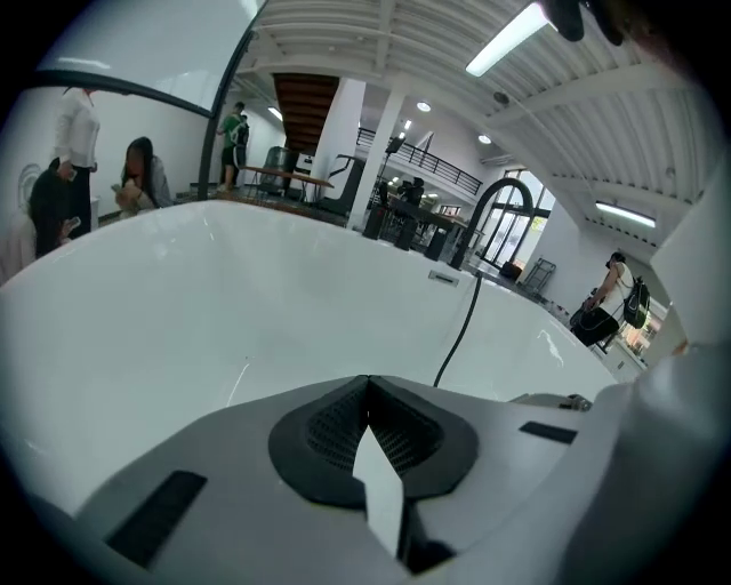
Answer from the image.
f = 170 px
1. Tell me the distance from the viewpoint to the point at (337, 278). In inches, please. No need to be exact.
20 in
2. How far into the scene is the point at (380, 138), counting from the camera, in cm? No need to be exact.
216 cm
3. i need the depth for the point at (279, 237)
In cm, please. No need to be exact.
44 cm
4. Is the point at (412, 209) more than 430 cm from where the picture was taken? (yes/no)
no
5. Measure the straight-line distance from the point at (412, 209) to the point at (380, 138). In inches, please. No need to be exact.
50 in
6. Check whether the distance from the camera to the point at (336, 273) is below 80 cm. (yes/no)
yes
